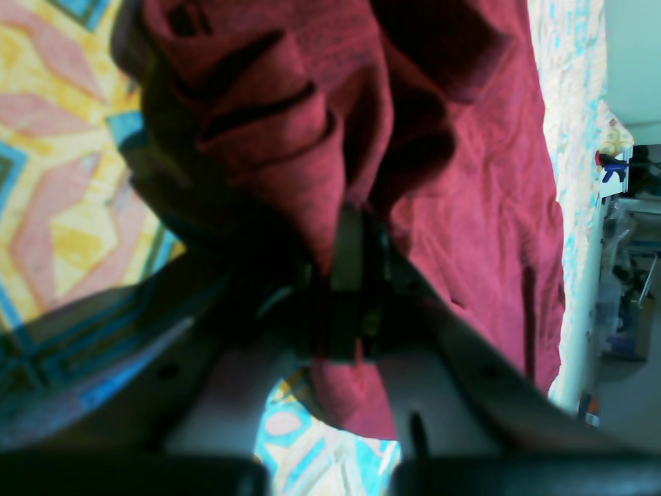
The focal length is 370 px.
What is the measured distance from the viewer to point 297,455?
0.439 ft

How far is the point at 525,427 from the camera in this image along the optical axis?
0.053 m

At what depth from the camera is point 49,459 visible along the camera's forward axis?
0.041 m

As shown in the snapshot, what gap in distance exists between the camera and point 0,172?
0.069m

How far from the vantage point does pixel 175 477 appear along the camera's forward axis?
0.129 ft

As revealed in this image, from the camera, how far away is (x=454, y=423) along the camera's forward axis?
6.4 centimetres

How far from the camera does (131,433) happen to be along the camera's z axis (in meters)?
0.052

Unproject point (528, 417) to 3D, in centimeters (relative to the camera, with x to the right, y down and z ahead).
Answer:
(3.0, 2.6, 5.5)

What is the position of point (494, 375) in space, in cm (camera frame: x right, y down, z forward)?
(2.8, 2.2, 6.4)

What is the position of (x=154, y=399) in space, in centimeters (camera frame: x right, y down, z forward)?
(-2.7, 2.3, 5.8)

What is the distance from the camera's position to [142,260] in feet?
0.294

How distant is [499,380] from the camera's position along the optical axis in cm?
6.3
